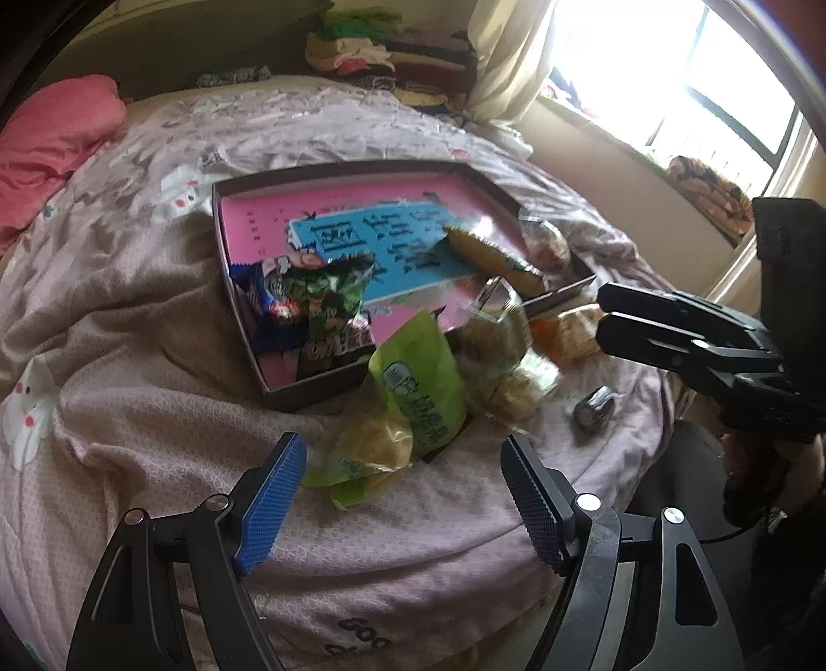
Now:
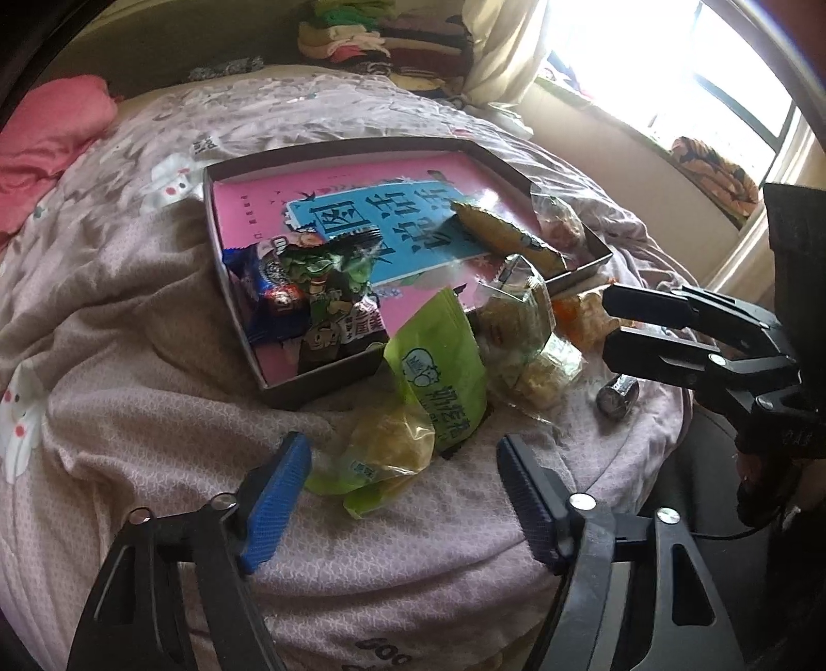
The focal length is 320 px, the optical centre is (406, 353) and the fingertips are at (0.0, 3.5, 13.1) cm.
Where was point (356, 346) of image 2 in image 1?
[348, 358]
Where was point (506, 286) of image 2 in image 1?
[485, 307]
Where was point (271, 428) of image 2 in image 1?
[271, 427]
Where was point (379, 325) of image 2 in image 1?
[369, 340]
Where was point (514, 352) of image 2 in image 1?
[491, 367]
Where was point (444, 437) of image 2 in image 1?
[423, 441]
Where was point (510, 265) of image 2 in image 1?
[490, 287]
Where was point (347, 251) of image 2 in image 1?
[343, 273]
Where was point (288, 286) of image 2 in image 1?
[290, 301]
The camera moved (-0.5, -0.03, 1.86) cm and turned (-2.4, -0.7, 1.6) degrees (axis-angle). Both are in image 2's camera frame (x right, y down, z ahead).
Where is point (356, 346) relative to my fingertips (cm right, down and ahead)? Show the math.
Same point in image 1: (348, 358)
Lens distortion: small
Corrected for the turn = (348, 358) rotated by (2.4, 0.7, -1.6) degrees = (352, 346)
Disparity in x = 352 − 356 = -4 px, too small to triangulate
Estimated depth ≈ 14.9 cm
Right of the camera = (x − centre x) × depth / focal length = (356 − 406) × 14.9 / 320 = -2.3 cm
Down from the camera = (y − centre y) × depth / focal length = (346 − 353) × 14.9 / 320 = -0.3 cm
From the fingertips = (right, down, depth) − fingertips = (-2.3, -0.3, 14.9) − (0.0, 3.5, 13.1) = (-2.3, -3.8, 1.8) cm
Between the fingers? no
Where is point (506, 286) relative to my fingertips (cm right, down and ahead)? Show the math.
Same point in image 1: (485, 307)
Lens distortion: too large to triangulate
Estimated depth ≈ 15.1 cm
Right of the camera ≈ 5.0 cm
Down from the camera ≈ -3.3 cm
From the fingertips = (right, down, depth) − fingertips = (5.0, -3.3, 15.1) − (0.0, 3.5, 13.1) = (5.0, -6.8, 2.0) cm
Between the fingers? no
